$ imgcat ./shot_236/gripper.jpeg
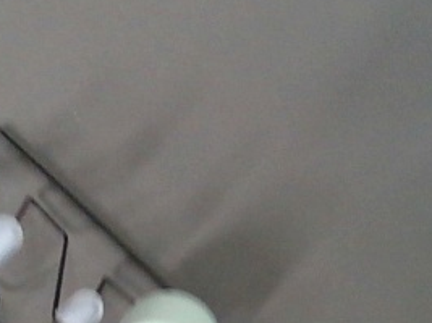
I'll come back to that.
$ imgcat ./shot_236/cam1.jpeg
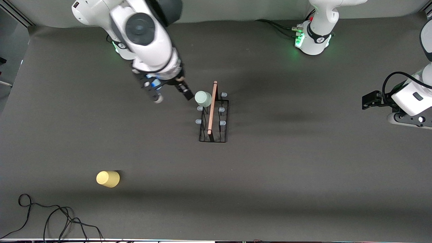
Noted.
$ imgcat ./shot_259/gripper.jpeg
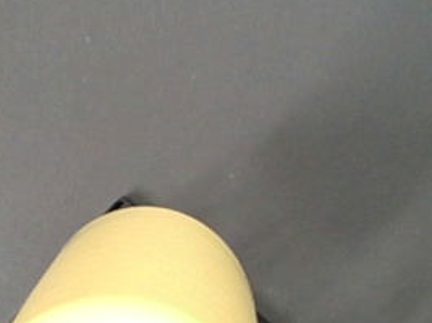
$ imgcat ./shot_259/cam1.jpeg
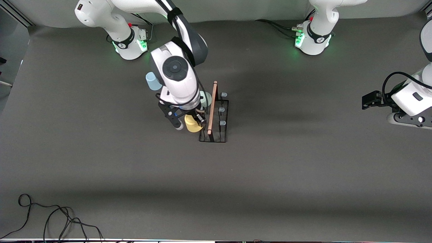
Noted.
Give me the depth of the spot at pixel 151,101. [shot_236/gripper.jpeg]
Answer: about 476 mm
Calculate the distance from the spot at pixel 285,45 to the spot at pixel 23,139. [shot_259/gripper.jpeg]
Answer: about 151 mm
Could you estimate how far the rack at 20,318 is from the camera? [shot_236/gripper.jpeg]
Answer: about 484 mm
